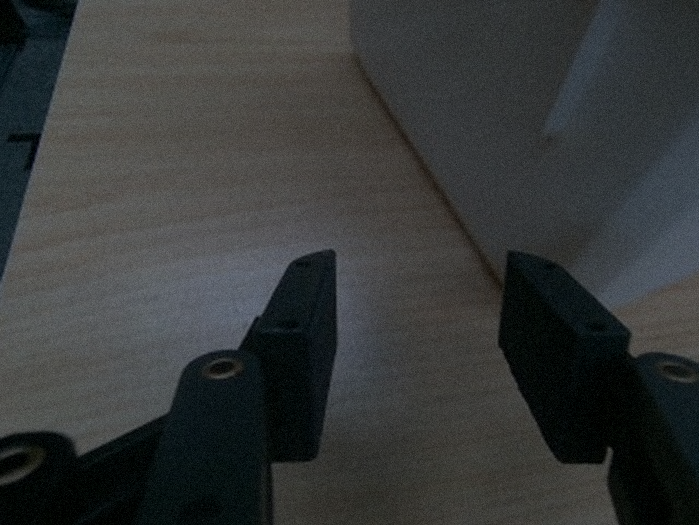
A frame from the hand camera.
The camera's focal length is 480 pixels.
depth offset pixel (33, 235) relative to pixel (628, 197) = 7 cm
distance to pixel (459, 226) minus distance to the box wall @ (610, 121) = 9 cm
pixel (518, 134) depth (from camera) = 11 cm
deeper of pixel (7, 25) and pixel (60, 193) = pixel (7, 25)
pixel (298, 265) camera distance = 10 cm
